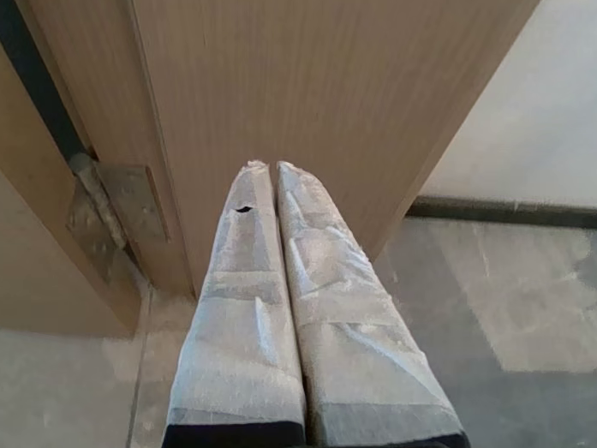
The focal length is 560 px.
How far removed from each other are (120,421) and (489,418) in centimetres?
43.8

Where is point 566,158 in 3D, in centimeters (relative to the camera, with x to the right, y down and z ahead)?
(30.3, -7.5, 68.1)

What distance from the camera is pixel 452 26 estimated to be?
0.267 metres

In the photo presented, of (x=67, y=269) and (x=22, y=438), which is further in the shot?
(x=22, y=438)

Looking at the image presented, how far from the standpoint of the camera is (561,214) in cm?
81.0

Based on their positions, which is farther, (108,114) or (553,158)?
(553,158)

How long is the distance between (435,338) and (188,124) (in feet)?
1.658

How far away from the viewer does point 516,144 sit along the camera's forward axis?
0.654 meters

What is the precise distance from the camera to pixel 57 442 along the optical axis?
0.610 meters

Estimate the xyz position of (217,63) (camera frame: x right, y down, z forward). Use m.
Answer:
(-0.044, -0.085, 0.293)

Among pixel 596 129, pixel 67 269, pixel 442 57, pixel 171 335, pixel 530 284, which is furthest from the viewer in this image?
pixel 530 284

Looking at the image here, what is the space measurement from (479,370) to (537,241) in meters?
0.204

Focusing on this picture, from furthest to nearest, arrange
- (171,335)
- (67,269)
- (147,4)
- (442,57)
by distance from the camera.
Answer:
(171,335), (67,269), (442,57), (147,4)

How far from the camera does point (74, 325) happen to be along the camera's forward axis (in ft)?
2.015

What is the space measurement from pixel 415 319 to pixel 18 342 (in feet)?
1.645

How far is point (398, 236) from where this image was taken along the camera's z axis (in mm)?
792

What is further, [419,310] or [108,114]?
[419,310]

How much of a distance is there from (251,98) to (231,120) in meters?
0.026

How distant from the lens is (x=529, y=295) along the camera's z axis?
0.775 m

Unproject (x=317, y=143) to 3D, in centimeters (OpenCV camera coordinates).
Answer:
(1.1, -5.2, 36.2)

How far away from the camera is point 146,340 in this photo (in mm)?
680

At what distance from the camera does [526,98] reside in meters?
0.578

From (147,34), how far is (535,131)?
1.583ft
